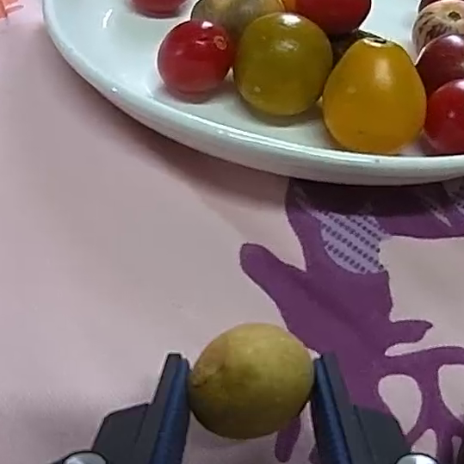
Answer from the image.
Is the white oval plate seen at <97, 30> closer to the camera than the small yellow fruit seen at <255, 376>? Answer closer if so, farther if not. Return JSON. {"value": "farther"}
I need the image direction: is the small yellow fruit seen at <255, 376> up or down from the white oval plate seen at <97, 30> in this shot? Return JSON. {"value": "down"}
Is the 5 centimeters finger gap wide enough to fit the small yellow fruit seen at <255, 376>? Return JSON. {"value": true}
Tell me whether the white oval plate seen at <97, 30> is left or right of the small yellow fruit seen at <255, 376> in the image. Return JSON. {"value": "left"}
